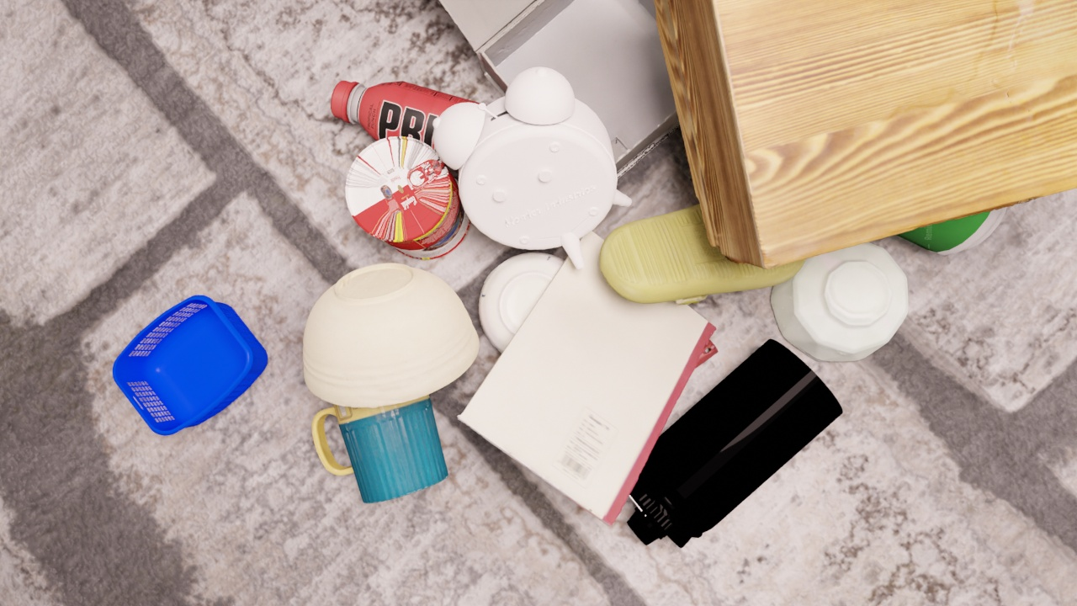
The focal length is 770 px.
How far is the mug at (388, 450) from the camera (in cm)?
68.7
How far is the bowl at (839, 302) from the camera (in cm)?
67.6
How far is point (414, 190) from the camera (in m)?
0.632
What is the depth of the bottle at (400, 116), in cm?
70.7
